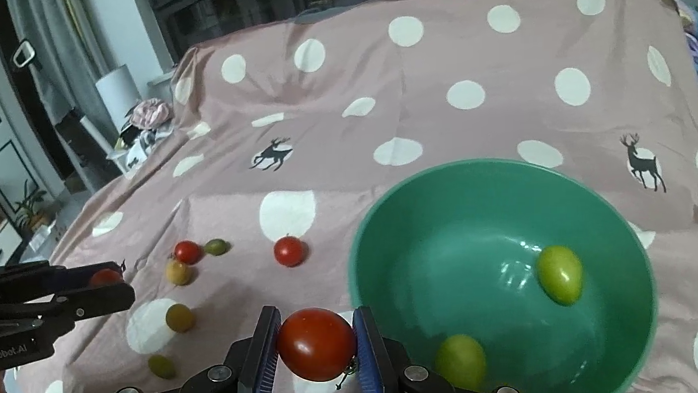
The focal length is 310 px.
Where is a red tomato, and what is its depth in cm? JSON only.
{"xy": [317, 343], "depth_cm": 10.4}
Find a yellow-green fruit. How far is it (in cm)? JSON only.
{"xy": [560, 273], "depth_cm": 17.9}
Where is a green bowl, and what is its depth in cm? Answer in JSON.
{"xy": [443, 257], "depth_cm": 25.0}
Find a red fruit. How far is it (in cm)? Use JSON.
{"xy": [188, 252], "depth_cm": 33.6}
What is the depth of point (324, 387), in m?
0.176
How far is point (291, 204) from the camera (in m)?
0.338
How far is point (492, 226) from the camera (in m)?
0.243
